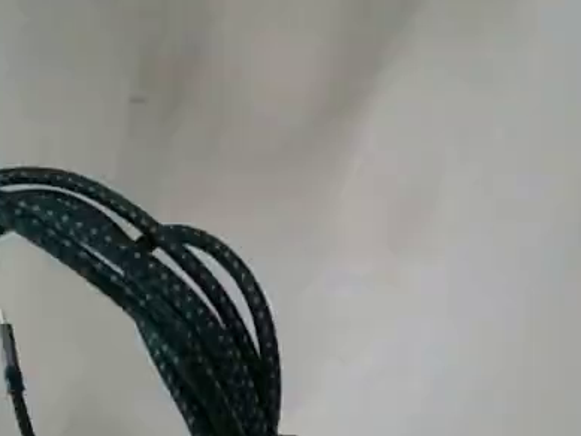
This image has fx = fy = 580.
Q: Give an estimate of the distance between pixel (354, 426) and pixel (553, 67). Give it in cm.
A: Looks like 26.6 cm.
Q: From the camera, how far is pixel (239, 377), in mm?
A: Pixel (239, 377) sits about 141 mm away.
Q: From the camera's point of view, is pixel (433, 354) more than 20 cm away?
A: Yes
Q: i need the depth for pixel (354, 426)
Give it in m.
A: Around 0.411 m.
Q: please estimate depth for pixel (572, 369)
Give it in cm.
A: The depth is 36.0 cm.
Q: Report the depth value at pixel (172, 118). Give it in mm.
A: Pixel (172, 118) sits about 373 mm away.
